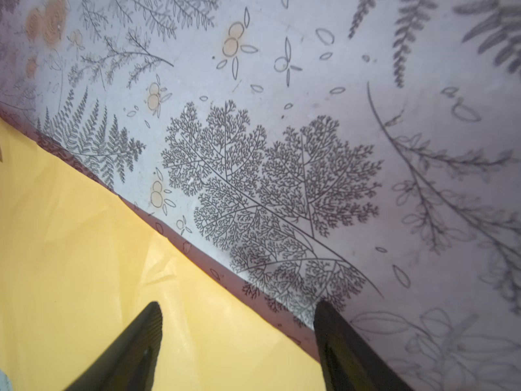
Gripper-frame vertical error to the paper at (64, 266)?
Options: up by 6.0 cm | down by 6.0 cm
down by 6.0 cm
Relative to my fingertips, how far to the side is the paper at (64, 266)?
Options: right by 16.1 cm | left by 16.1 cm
left by 16.1 cm
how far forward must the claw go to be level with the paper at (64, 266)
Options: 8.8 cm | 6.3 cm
8.8 cm
